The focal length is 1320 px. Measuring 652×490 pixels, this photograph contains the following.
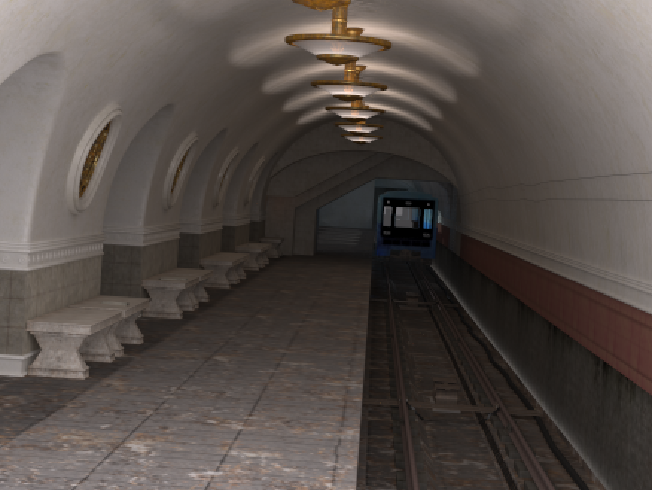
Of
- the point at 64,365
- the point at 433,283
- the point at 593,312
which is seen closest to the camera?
the point at 64,365

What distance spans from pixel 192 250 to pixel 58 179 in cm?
1135

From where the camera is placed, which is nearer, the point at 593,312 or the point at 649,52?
the point at 649,52

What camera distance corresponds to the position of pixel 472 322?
31.8 m

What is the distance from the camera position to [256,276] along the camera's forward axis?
28094 millimetres

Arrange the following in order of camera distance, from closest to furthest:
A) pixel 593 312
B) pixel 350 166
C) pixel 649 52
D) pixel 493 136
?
pixel 649 52
pixel 593 312
pixel 493 136
pixel 350 166

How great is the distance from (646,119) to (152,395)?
15.6 ft

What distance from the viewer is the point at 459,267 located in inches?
1529

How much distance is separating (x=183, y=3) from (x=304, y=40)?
1221 mm

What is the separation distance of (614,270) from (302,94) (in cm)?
1318

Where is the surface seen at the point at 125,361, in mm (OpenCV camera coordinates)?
(-2061, 1194, 13565)

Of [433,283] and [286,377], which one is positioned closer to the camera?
[286,377]

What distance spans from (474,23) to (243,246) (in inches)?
684

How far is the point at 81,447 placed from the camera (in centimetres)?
908

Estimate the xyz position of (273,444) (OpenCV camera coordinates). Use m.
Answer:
(-0.39, 1.45, 9.64)

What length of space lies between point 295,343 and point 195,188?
27.5 feet

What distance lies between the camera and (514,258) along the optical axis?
75.3 feet

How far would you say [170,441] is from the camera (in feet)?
31.2

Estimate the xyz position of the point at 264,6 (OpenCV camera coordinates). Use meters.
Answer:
(-0.67, -2.60, 14.30)

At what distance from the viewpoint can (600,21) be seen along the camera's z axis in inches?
384

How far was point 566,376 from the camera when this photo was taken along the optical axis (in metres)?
16.9

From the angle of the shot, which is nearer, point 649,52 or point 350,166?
point 649,52

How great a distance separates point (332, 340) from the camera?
16723mm
